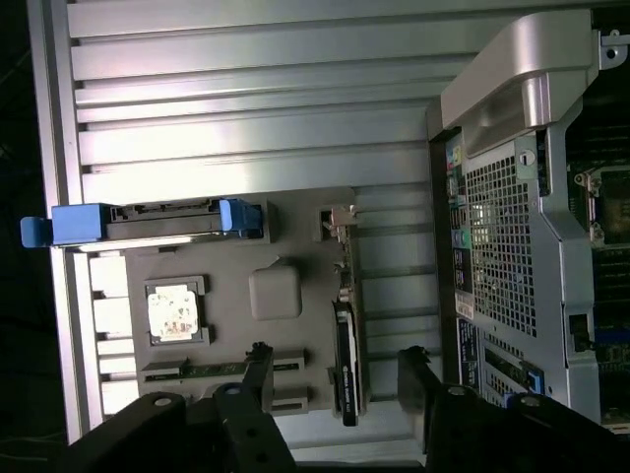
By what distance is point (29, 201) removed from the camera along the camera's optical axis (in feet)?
4.056

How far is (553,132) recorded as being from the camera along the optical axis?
215mm

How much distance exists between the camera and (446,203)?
0.352 metres

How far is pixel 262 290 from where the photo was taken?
225mm

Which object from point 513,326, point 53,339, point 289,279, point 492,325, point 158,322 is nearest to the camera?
point 289,279

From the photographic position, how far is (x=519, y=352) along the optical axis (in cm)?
25.2

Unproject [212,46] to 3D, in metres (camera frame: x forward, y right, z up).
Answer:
(0.367, -0.097, 0.185)

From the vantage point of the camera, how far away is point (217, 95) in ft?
1.206

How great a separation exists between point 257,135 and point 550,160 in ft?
0.811

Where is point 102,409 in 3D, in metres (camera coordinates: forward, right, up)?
(0.373, -0.205, -0.164)

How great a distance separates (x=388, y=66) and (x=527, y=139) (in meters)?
0.192

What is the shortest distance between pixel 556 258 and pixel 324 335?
217 millimetres

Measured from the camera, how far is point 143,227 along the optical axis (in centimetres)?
21.4

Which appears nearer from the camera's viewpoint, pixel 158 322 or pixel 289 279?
pixel 289 279

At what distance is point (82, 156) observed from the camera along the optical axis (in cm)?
37.1

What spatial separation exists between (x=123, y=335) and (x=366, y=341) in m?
0.237

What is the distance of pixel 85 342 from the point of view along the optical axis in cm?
37.1

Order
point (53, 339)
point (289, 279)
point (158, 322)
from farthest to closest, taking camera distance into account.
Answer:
1. point (53, 339)
2. point (158, 322)
3. point (289, 279)

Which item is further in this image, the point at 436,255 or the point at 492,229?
the point at 436,255

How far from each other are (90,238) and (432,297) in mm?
291

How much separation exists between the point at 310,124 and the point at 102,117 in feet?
0.656

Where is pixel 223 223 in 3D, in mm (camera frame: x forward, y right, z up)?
(205, -47, 9)

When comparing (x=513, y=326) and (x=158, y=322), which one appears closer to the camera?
(x=513, y=326)
